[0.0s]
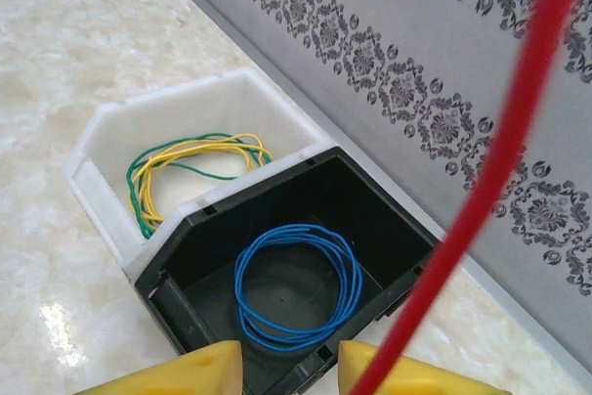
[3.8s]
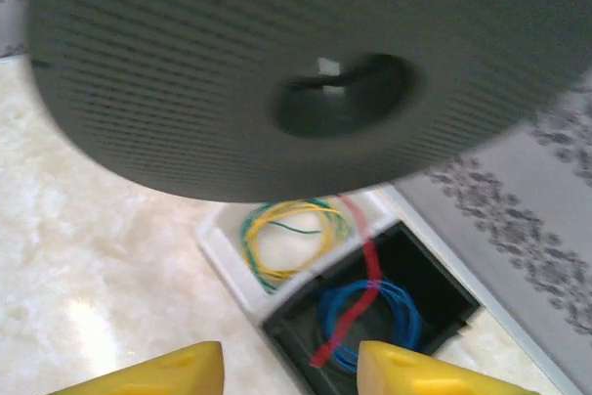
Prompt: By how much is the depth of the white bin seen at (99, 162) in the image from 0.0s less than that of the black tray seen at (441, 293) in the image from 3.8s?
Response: 3.6 inches

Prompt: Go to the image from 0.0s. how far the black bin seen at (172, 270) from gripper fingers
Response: 7.3 inches

